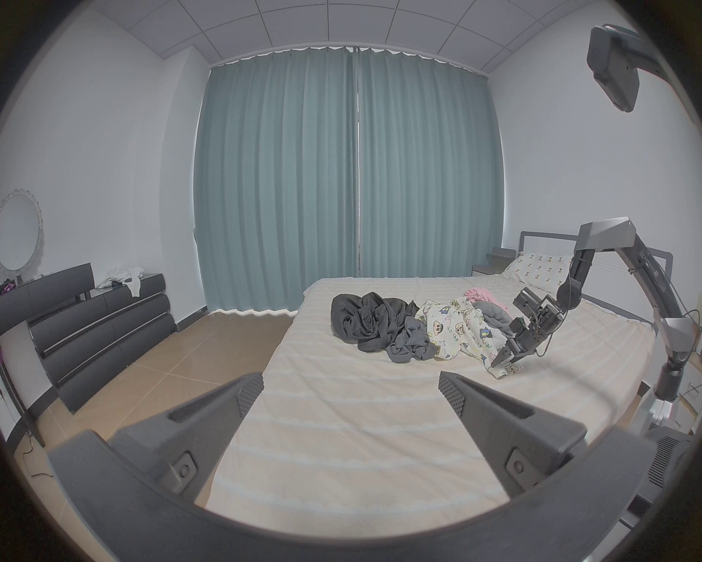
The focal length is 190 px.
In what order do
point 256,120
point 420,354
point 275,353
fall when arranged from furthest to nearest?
point 256,120 > point 275,353 > point 420,354

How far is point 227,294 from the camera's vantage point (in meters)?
1.808

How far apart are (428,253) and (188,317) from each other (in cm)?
248.7

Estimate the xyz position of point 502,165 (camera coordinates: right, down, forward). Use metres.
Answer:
(1.722, -1.300, 1.567)

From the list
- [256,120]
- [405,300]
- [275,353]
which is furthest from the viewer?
[256,120]

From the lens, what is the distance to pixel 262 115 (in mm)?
1363

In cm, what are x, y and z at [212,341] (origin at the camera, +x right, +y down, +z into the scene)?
(-112.4, 49.0, 129.6)

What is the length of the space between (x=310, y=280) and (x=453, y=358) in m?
1.490

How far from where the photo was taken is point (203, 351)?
1136mm

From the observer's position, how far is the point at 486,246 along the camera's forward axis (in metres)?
1.867

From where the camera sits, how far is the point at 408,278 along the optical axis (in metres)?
1.472

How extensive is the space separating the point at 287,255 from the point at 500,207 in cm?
235.2

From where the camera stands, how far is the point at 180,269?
1.408m

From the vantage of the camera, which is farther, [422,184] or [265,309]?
[265,309]

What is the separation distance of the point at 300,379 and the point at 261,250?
1.581m

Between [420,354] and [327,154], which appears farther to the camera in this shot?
[327,154]

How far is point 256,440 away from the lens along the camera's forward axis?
0.845ft

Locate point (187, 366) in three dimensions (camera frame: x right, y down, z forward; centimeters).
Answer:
(-108.8, 56.8, 95.5)

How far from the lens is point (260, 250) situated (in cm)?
172.9

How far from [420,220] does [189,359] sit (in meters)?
2.248

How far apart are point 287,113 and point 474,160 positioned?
1.947 meters

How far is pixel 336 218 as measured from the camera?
166.3cm
